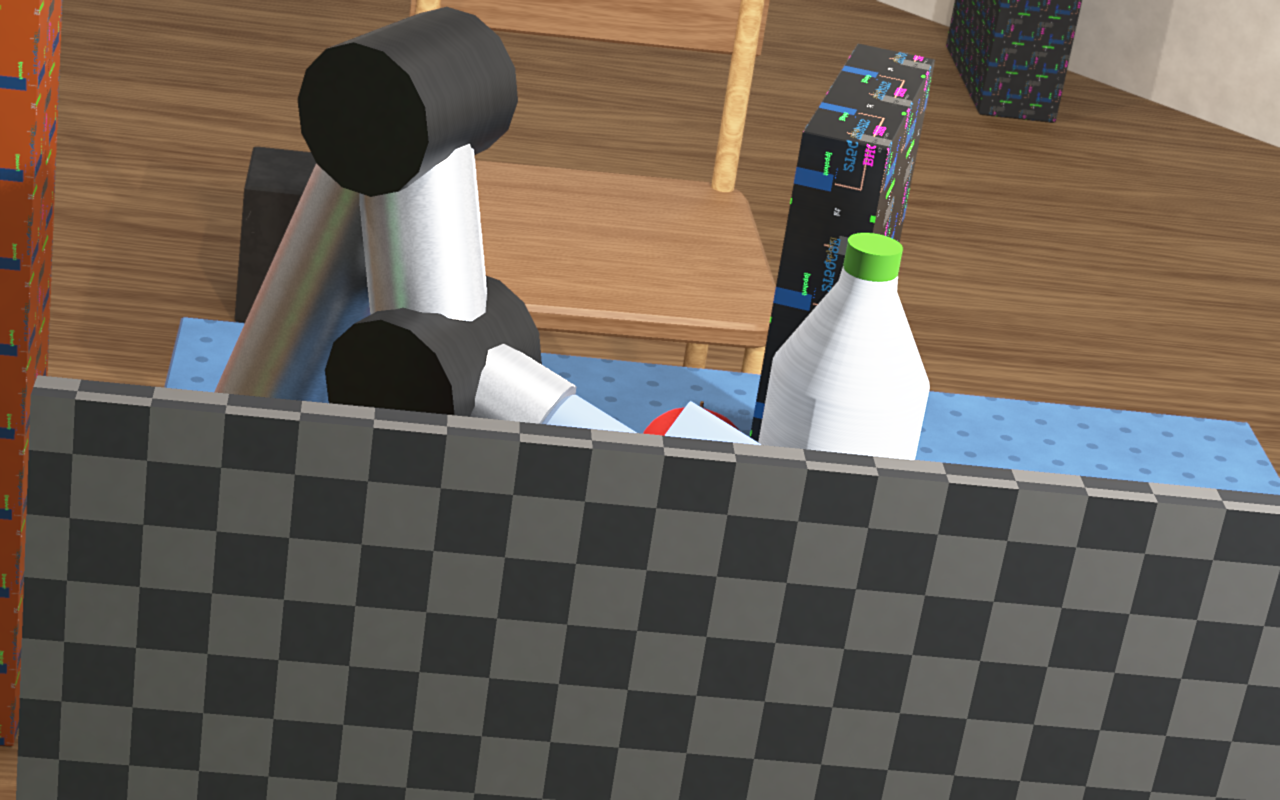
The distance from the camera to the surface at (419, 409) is 1.4 m.
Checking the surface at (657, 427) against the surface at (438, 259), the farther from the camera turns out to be the surface at (657, 427).
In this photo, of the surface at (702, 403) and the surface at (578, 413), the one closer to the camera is the surface at (578, 413).
